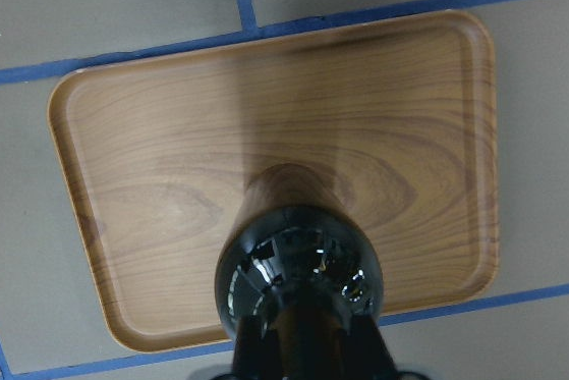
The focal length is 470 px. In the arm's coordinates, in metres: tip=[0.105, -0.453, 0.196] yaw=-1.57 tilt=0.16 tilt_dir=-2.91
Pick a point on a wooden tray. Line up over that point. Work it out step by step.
Wooden tray: pixel (382, 105)
Going straight down, the gripper lands at: (275, 183)
Gap right in the image: about 0.078 m
Gap up in the image: about 0.058 m
Image right, in the arm's axes = (cos(yaw), sin(yaw)) = (cos(-1.57), sin(-1.57)) = (0.001, -1.000)
Image up, in the arm's axes = (-sin(yaw), cos(yaw)) = (1.000, 0.001)
Move = gap right * image right + gap up * image up = 0.078 * (0.001, -1.000) + 0.058 * (1.000, 0.001) = (0.058, -0.078) m
Target = tip + move = (0.105, -0.453) + (0.058, -0.078) = (0.163, -0.531) m
Length of the move = sqrt(0.058^2 + (-0.078)^2) = 0.097 m
Lined up before the move (within 0.02 m)? 0.097 >= 0.02, so no
